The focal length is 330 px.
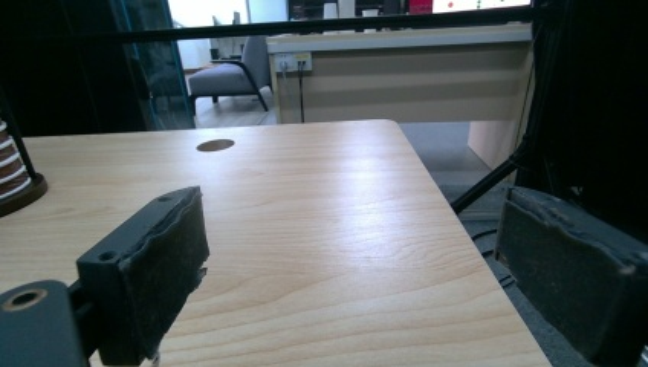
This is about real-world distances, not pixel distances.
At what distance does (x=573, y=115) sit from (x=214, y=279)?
1.34m

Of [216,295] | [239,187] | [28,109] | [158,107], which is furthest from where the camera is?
[158,107]

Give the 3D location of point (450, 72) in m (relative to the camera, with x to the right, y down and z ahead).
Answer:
(0.584, -0.508, 1.523)

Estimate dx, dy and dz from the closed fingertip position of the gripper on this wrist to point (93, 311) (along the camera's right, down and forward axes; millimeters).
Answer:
(-51, 17, -52)

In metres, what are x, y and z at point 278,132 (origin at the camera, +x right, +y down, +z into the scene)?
(-0.064, -0.073, 0.478)

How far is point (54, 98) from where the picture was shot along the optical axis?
133.0 cm

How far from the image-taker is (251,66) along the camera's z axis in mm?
3340

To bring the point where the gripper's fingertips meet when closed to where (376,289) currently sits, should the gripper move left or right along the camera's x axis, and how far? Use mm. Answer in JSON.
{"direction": "right", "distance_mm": 22}

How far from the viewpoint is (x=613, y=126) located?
1.03 meters

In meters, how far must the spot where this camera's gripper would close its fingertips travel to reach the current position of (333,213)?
0.16

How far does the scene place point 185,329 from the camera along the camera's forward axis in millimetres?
171

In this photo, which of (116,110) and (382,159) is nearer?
(382,159)

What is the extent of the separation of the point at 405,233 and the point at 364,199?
5.8 centimetres

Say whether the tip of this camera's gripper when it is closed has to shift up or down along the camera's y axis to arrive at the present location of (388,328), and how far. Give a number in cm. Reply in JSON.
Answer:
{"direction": "down", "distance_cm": 6.5}

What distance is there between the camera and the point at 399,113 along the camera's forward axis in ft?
5.31

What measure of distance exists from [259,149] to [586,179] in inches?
49.47

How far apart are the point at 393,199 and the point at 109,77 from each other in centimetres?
154.3

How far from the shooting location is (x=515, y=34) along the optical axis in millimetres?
1407

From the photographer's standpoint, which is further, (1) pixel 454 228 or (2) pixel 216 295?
(1) pixel 454 228

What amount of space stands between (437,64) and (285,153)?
1349 mm

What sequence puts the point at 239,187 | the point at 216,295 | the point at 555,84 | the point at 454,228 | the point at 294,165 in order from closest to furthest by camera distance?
the point at 216,295
the point at 454,228
the point at 239,187
the point at 294,165
the point at 555,84

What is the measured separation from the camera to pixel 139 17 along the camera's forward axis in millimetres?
1556

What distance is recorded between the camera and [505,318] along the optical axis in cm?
16.6

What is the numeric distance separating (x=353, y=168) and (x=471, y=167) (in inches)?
69.56

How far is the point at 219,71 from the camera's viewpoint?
322.3cm

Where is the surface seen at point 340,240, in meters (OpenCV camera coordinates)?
(0.012, 0.041, 0.234)

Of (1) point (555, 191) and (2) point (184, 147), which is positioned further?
(1) point (555, 191)
